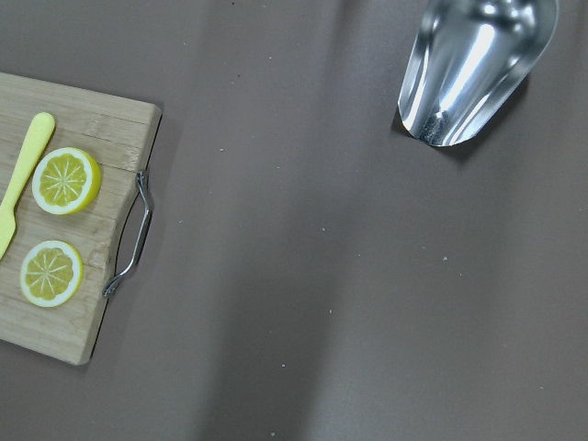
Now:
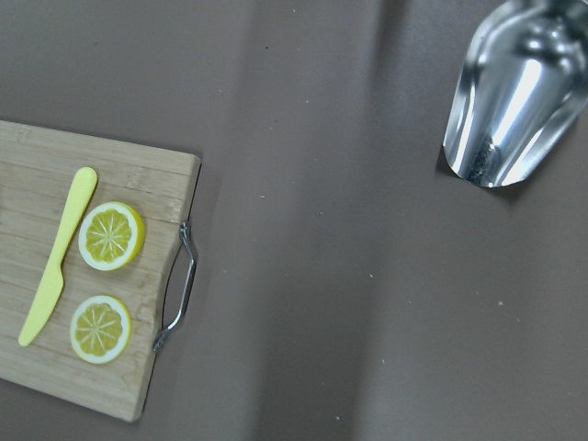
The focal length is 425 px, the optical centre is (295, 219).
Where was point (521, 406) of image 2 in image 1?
[459, 357]
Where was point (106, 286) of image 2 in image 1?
[59, 231]
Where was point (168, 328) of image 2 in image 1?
[120, 275]
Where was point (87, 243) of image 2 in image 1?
[41, 187]
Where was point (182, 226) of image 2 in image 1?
[139, 175]
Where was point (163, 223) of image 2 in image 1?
[119, 171]
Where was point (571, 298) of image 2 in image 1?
[512, 255]
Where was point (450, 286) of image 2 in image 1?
[398, 241]
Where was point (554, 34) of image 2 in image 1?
[508, 0]
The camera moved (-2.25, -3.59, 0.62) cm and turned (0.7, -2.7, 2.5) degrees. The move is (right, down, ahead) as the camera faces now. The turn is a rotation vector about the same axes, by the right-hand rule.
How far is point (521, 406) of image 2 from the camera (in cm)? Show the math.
Match in image 1: (459, 357)
Lens distortion: small
Corrected for the turn = (459, 357) rotated by (-0.7, 2.7, -2.5) degrees = (489, 358)
Shift in y = 358 − 406 = -48 px
Pixels from centre = 358 − 219 = 139 px
Depth = (focal length × move down − pixels from centre × move ahead) ÷ shift = (425 × (-3.59) − 139 × 0.62) ÷ (-48) = (-1525.75 − 86.18) ÷ (-48) = -1611.93 ÷ (-48) = 33.6 cm
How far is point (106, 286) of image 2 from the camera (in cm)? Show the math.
Match in image 1: (59, 231)
Lens distortion: small
Corrected for the turn = (59, 231) rotated by (-0.7, 2.7, -2.5) degrees = (85, 245)
Shift in y = 245 − 286 = -41 px
Pixels from centre = 245 − 219 = 26 px
Depth = (focal length × move down − pixels from centre × move ahead) ÷ shift = (425 × (-3.59) − 26 × 0.62) ÷ (-41) = (-1525.75 − 16.12) ÷ (-41) = -1541.87 ÷ (-41) = 37.6 cm
